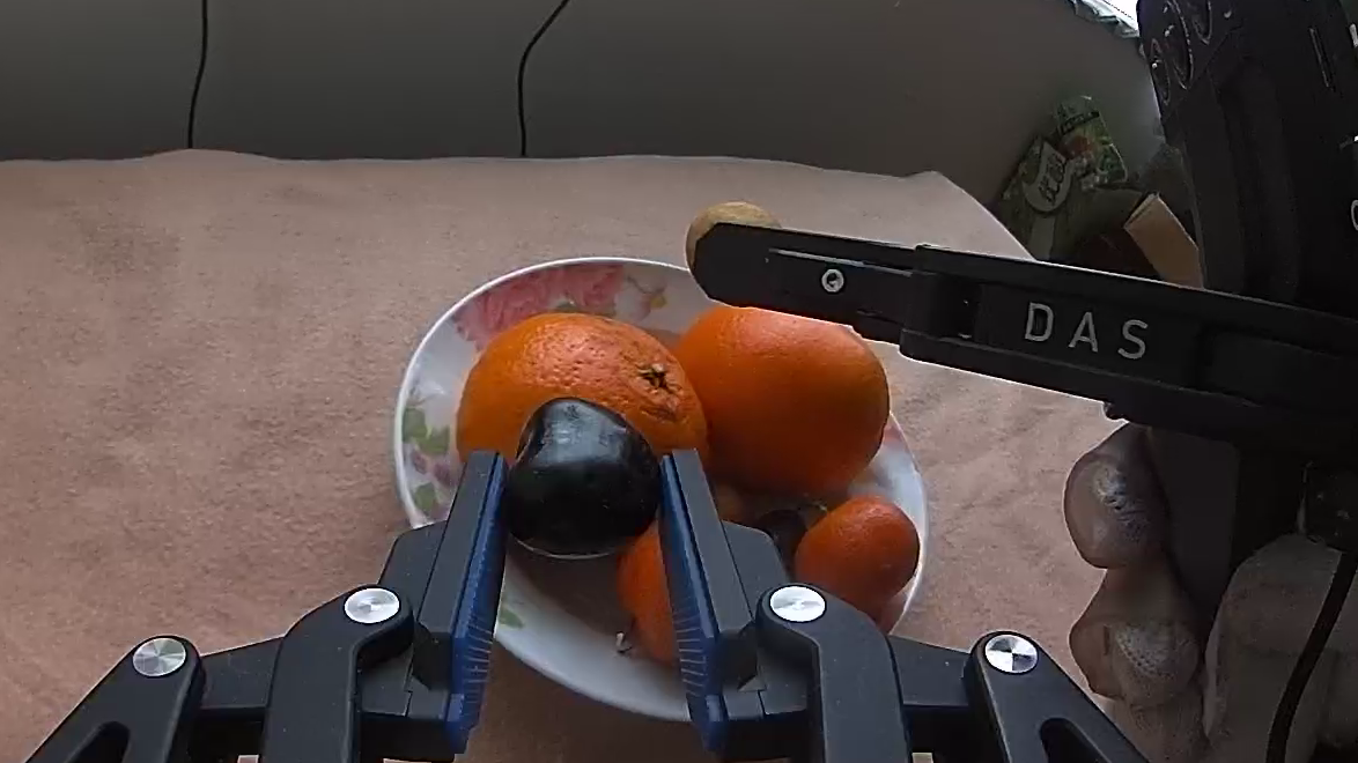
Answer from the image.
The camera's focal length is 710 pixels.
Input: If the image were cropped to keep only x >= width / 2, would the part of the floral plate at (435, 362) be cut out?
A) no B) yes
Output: B
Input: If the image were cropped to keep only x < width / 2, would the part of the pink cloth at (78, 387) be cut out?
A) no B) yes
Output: A
